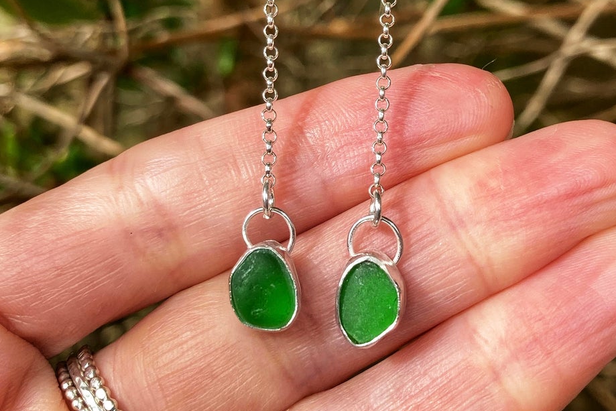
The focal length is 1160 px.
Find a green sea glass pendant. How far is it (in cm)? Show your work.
Location: (370, 293)
Opposite edges: (364, 347), (383, 217)
Span in the image = sqrt((383 - 364)^2 + (347 - 217)^2) = 131 px
Physical span ≈ 1.7 cm
Depth = focal length * physical span / span in the image = 1160 * 1.7 / 131 = 15.1 cm
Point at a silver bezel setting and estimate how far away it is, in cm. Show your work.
Location: (394, 281)
Opposite edges: (359, 221), (366, 347)
Span in the image = sqrt((366 - 359)^2 + (347 - 221)^2) = 126 px
Physical span ≈ 1.6 cm
Depth = focal length * physical span / span in the image = 1160 * 1.6 / 126 = 14.7 cm
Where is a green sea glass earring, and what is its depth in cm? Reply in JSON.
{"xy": [376, 267], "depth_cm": 14.6}
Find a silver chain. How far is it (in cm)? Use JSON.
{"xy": [385, 57], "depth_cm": 15.0}
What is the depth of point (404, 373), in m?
0.15
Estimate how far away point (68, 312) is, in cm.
15.2
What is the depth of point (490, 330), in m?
0.15
